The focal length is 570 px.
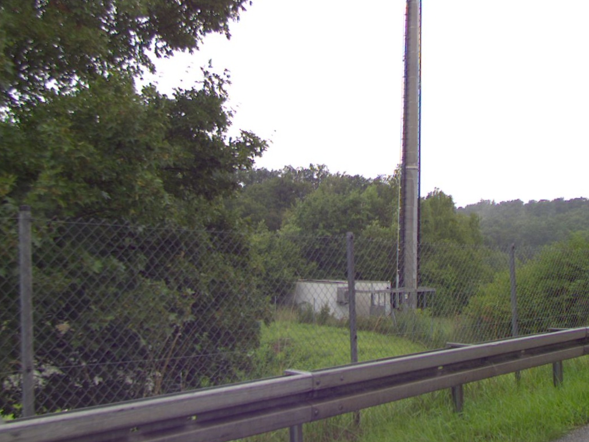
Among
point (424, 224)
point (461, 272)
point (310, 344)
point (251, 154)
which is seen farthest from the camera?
point (424, 224)

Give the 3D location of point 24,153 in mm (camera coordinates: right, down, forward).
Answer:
(-1975, -476, 4174)

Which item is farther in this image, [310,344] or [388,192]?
[388,192]

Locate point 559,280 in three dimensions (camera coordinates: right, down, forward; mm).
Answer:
(7725, 1678, 16490)

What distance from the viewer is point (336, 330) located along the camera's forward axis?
33799 mm

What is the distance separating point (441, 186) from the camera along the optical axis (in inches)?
2640

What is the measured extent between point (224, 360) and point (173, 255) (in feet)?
87.5

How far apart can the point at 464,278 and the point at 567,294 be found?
1298 inches

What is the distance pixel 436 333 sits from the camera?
2878cm

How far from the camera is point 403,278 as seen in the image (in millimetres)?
46546

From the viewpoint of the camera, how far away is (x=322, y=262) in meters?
52.7

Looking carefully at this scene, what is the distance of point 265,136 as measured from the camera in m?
7.03

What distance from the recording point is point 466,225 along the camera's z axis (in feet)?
237

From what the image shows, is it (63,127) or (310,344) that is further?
(310,344)

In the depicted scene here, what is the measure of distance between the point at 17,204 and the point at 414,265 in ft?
145

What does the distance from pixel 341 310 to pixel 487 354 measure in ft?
60.6

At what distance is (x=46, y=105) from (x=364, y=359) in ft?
74.8

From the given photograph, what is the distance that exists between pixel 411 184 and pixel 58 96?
1731 inches

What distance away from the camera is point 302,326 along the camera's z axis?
3449cm

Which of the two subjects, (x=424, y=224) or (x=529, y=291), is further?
(x=424, y=224)

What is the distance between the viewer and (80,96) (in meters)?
4.67

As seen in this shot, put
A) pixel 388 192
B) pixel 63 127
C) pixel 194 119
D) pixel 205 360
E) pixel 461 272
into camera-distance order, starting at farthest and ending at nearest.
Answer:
pixel 388 192 → pixel 461 272 → pixel 205 360 → pixel 194 119 → pixel 63 127

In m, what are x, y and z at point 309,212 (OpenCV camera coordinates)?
(1.36, -0.68, 50.82)
